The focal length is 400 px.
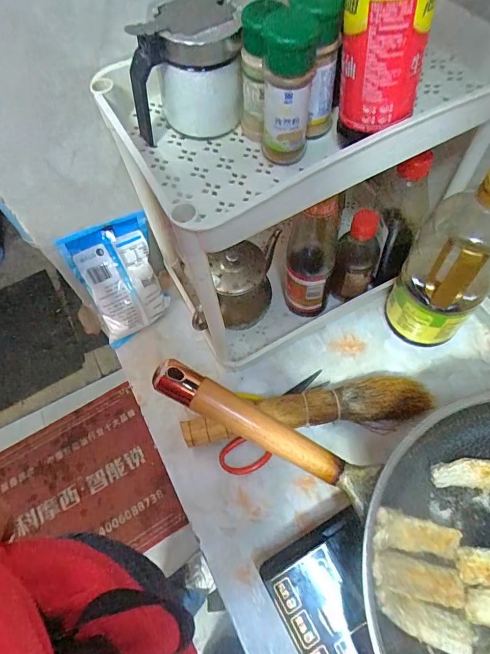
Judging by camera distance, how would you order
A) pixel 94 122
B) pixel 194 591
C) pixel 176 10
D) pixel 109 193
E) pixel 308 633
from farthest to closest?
pixel 194 591 → pixel 109 193 → pixel 94 122 → pixel 308 633 → pixel 176 10

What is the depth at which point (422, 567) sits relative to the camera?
35.8 cm

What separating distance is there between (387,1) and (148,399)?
47.3 centimetres

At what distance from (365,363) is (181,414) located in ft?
0.850

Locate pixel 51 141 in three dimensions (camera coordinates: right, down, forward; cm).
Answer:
(-20.1, -19.3, 42.1)

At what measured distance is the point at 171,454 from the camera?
508 mm

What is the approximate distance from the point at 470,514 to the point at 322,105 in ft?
1.375

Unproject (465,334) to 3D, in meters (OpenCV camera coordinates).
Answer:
(0.303, 0.010, 0.547)

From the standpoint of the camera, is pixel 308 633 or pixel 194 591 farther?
pixel 194 591

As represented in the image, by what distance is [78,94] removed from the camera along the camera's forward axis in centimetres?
38.7

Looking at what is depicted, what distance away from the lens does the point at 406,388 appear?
1.595ft

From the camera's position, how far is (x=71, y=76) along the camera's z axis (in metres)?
0.378

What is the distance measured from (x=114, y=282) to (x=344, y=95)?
0.368 m

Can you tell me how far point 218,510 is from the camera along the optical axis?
477 mm

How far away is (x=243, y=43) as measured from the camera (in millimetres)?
312

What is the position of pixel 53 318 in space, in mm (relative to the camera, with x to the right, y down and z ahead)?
(-742, -31, 1568)

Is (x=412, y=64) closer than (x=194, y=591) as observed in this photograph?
Yes

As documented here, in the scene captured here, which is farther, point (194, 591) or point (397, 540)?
point (194, 591)

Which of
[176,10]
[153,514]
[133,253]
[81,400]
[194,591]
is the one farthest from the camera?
[81,400]

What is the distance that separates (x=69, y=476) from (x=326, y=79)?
124.5cm

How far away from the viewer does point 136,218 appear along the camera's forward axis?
0.532 meters

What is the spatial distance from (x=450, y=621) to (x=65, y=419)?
1.234 meters

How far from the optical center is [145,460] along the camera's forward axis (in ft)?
3.977
